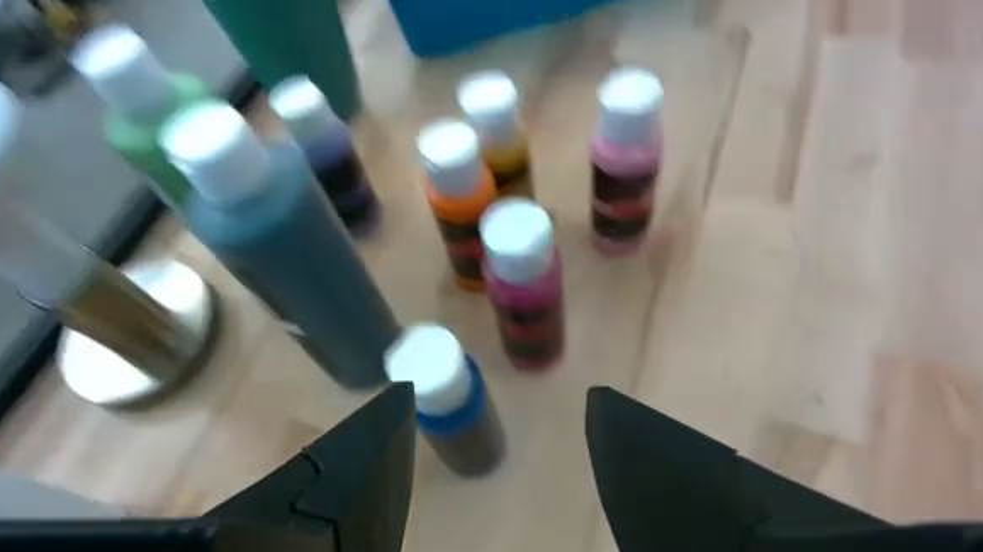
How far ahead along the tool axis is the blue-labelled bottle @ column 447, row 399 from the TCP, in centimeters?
about 7.7 cm

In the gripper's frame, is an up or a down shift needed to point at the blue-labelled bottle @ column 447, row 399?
down

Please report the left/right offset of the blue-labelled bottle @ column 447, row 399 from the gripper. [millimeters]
left by 12 mm

